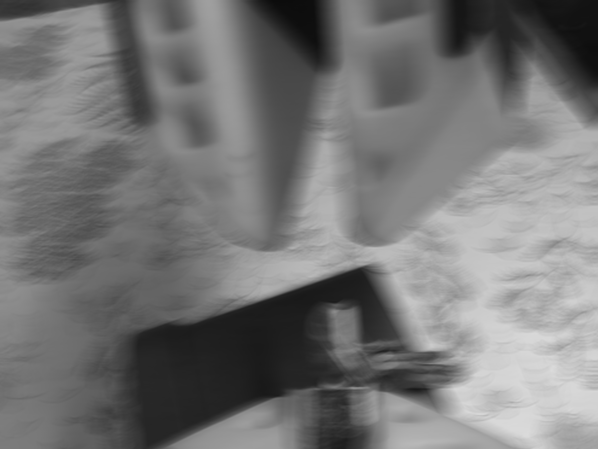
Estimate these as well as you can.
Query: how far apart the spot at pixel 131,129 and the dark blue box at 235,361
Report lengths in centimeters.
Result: Roughly 33.6 centimeters.
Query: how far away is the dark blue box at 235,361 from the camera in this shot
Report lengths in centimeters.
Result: I'd say 12.4 centimeters.
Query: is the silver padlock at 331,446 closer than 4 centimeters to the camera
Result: No
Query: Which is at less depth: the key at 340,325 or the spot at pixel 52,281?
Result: The key at 340,325 is closer.
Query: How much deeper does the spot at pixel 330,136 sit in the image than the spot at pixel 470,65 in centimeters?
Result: The spot at pixel 330,136 sits 30.2 centimeters further back.
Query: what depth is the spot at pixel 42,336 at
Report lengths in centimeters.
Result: Maybe 29.2 centimeters.
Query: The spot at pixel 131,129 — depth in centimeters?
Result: I'd estimate 41.3 centimeters.
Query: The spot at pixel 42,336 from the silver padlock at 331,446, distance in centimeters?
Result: Around 27.2 centimeters.
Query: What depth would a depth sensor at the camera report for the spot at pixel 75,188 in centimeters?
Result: The spot at pixel 75,188 sits about 37.5 centimeters away.
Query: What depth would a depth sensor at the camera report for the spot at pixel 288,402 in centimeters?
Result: Roughly 8.5 centimeters.
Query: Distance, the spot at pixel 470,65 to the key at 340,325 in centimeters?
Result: I get 5.4 centimeters.
